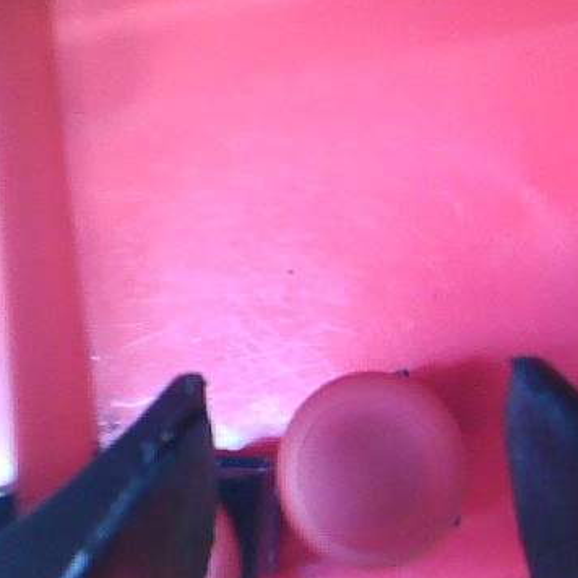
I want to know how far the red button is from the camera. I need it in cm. 16.0
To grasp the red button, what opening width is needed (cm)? 3.8
